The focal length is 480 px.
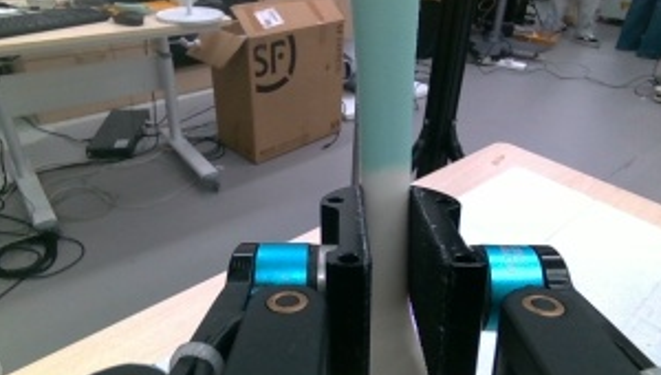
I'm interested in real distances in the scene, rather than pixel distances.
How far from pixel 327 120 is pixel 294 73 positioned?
0.34m

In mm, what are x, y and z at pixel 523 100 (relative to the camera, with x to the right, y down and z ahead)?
(1155, -521, 2856)

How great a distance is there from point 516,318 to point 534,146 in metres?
2.45

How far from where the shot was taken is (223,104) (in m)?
2.09

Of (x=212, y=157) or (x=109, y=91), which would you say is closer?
(x=109, y=91)

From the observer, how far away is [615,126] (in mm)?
2572

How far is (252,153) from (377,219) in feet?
6.61

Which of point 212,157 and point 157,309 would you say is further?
point 212,157

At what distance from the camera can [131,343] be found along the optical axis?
17.24 inches

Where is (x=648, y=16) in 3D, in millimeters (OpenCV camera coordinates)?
(2393, -1284, 3568)

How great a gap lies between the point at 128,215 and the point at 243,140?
0.59 meters

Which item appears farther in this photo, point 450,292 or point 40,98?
point 40,98

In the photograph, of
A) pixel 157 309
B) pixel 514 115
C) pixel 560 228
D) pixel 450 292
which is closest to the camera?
pixel 450 292

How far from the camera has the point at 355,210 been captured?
0.10m

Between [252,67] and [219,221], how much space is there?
61.0 centimetres

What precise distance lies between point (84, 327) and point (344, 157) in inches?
49.70

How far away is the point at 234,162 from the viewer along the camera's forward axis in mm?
2084

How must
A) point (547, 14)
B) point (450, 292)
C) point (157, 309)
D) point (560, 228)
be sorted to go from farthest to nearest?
point (547, 14) → point (560, 228) → point (157, 309) → point (450, 292)

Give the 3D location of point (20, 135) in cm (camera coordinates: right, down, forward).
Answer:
(-142.2, -23.7, 222.1)

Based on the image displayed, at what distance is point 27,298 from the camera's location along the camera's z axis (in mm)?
1344

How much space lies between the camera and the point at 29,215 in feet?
5.34

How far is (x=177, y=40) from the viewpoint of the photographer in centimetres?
206.6

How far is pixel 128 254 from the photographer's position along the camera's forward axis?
1528 millimetres
